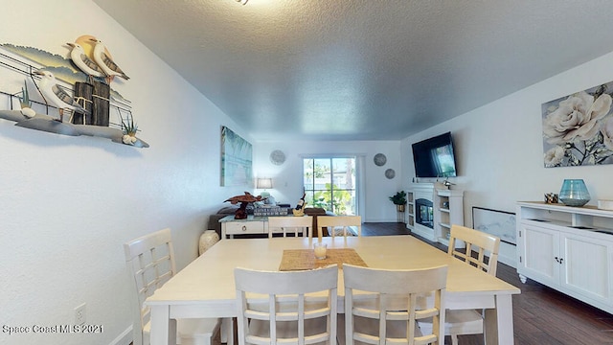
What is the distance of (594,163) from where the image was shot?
101 inches

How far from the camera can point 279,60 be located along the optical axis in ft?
7.87

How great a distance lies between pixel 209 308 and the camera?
3.51 ft

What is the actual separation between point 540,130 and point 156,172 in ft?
14.3

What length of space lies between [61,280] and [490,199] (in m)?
4.95

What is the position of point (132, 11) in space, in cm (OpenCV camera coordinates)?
(-115, -107, 169)

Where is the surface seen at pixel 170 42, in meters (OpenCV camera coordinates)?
(-1.10, -1.06, 2.08)

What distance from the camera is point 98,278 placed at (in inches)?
64.9

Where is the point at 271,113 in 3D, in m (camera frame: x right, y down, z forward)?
(-0.58, -0.98, 4.28)

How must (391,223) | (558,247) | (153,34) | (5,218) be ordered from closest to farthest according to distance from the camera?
(5,218) → (153,34) → (558,247) → (391,223)

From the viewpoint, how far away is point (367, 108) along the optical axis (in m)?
4.04

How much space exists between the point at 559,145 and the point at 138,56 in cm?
435

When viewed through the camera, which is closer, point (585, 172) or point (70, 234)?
point (70, 234)

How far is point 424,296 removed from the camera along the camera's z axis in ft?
3.75

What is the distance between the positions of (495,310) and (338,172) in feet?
21.0

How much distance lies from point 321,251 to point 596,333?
2.34 meters

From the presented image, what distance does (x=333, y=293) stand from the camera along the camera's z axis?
0.98 meters

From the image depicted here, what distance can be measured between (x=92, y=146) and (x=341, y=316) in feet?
6.11

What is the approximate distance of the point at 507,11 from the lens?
1.71 meters

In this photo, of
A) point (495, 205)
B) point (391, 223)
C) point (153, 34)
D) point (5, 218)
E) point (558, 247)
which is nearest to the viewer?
point (5, 218)

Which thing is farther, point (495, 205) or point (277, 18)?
point (495, 205)

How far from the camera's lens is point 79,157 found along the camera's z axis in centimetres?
153

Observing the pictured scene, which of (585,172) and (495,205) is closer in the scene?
(585,172)
